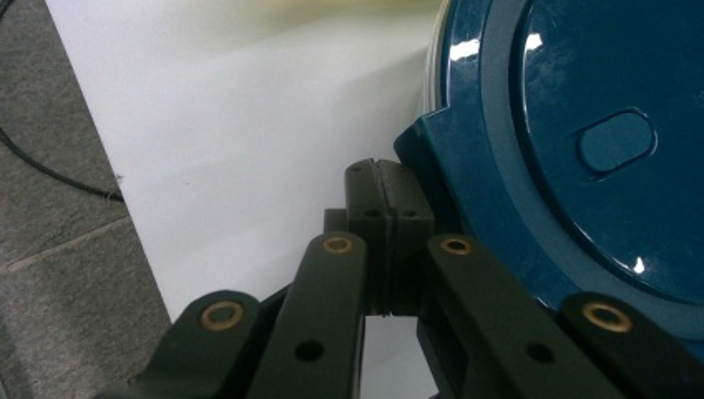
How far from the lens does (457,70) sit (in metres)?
0.094

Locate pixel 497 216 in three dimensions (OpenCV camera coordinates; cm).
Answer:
(3.8, 0.4, 9.4)

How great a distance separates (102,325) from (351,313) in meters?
0.853

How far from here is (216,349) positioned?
0.175 feet

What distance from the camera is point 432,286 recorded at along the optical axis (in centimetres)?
7.6

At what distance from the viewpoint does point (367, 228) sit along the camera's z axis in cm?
8.6

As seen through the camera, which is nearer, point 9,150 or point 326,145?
point 326,145

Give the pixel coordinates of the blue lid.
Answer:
(581, 150)

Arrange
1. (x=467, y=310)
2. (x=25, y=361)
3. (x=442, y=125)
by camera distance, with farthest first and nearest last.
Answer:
(x=25, y=361)
(x=442, y=125)
(x=467, y=310)

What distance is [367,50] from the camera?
0.158 m

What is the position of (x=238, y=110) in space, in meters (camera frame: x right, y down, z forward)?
(-0.046, -0.036, 0.146)

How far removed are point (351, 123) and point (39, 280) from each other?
0.849 m

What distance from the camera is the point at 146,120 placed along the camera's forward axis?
14.2 cm

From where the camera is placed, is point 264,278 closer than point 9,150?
Yes

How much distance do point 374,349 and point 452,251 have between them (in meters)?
0.083

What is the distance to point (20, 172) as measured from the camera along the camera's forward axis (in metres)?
0.719

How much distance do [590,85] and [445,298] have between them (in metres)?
0.077

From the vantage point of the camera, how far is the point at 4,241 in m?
0.703
